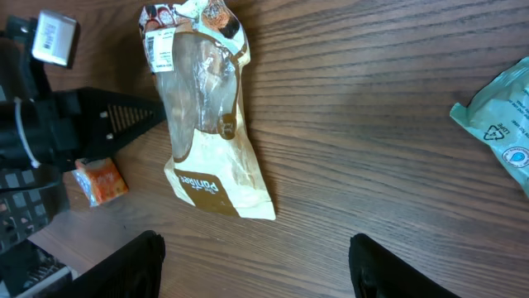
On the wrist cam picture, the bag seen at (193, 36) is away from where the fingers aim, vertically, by six centimetres up.
